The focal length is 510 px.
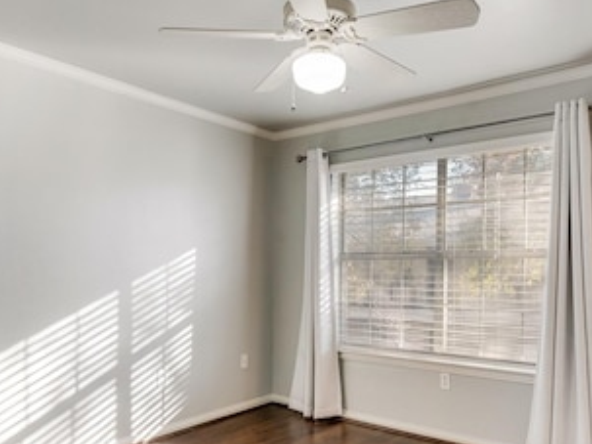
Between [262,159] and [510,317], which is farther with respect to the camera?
[262,159]

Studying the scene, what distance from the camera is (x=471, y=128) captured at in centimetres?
357

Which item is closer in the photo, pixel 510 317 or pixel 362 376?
pixel 510 317

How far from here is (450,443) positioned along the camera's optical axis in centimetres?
343

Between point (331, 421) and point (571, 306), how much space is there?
2.07m

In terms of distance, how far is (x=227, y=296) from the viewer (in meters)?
4.31

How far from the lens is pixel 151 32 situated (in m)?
2.89

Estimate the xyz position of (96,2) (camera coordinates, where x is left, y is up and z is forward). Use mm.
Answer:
(927, 1013, 2615)

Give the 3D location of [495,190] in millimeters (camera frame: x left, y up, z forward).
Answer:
(-1391, 203, 3490)

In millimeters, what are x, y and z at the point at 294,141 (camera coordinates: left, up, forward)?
(-3, 695, 4724)

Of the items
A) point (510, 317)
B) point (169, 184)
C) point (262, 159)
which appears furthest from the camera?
point (262, 159)

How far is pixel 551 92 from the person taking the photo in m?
3.28

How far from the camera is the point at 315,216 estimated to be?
169 inches

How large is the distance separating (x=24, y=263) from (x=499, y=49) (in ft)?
9.88

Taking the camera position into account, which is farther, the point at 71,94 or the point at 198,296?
the point at 198,296

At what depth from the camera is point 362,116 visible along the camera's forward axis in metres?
4.20

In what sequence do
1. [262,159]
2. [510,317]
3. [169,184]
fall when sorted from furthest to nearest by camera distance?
1. [262,159]
2. [169,184]
3. [510,317]

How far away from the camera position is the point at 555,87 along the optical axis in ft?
10.7

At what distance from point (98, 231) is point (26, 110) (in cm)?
82

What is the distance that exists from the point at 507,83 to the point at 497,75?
153mm

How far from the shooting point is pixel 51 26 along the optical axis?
2865 mm

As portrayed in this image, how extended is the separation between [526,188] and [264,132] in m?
2.36

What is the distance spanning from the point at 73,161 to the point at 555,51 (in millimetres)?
2988
